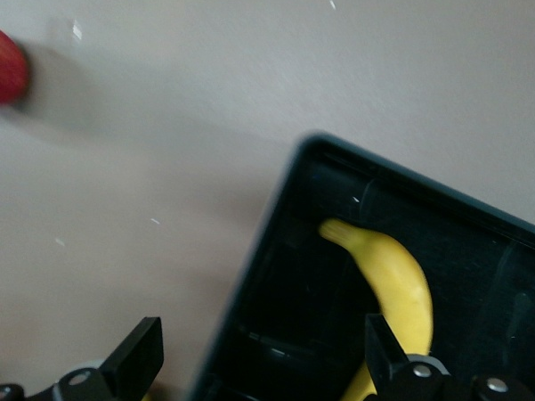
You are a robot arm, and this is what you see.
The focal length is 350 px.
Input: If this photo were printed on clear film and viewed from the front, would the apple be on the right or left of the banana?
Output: left
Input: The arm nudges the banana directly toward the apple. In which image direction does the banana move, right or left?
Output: left
